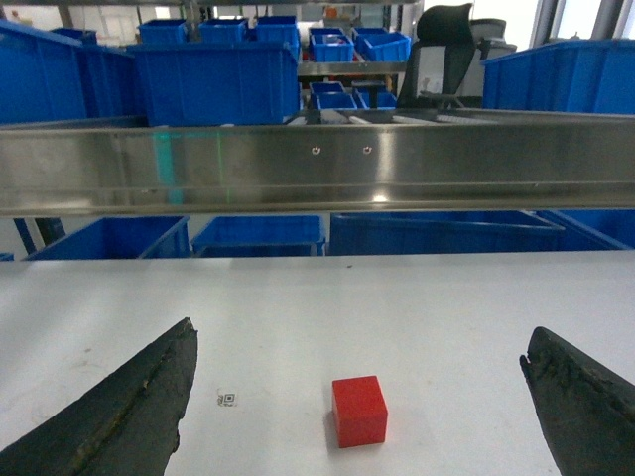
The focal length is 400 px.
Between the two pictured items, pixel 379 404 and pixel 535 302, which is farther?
pixel 535 302

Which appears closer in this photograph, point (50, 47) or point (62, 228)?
point (50, 47)

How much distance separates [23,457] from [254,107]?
91.1 cm

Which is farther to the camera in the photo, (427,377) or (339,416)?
(427,377)

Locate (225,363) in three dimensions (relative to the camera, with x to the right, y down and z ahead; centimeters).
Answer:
(-9.4, 10.8, 37.4)

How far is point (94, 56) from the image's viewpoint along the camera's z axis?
0.833 meters

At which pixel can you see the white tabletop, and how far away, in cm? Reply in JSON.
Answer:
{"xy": [445, 297], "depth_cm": 46.3}

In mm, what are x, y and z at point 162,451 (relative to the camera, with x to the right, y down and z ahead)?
(-34, 43, 83)

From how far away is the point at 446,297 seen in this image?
1.517 ft

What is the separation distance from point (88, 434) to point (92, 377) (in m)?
0.355

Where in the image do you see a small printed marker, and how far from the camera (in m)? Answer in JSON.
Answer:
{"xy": [227, 399], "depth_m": 0.338}

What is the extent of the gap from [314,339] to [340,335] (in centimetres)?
2.8

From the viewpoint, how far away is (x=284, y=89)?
2.978 ft

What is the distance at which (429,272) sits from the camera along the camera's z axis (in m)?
0.510

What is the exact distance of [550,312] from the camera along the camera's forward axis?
0.441 meters

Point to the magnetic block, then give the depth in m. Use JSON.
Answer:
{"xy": [357, 411], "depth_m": 0.283}

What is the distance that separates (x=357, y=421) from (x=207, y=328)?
203 mm

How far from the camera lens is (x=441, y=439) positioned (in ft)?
0.992

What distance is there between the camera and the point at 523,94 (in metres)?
1.067

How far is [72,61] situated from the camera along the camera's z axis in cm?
78.8
